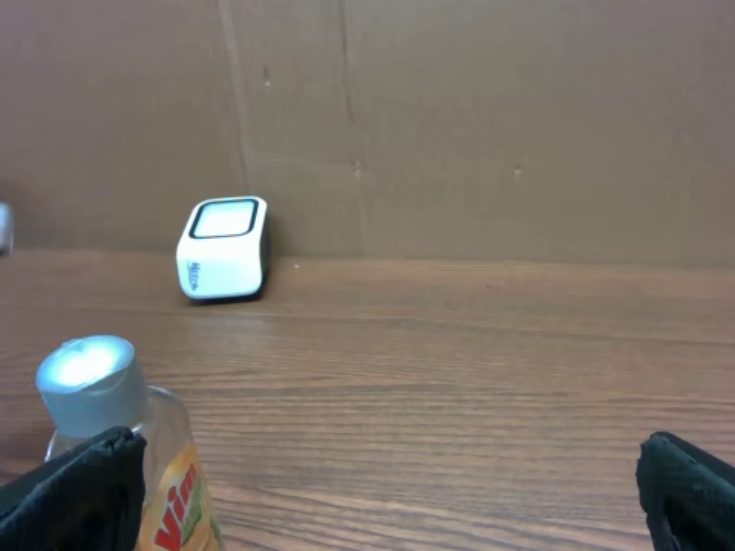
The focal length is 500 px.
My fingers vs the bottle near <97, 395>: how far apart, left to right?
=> left 10.4 cm
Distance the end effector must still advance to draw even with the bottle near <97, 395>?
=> roughly 6.3 cm
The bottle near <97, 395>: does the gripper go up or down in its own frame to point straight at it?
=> down
